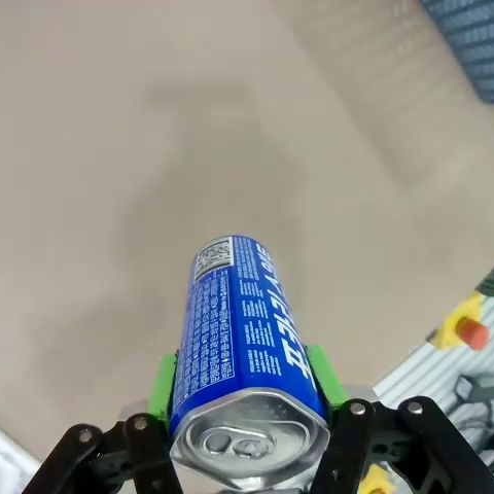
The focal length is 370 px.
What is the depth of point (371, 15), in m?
0.26
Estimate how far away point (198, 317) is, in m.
0.14
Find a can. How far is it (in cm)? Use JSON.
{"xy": [249, 427], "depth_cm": 10.3}
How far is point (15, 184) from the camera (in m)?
0.26
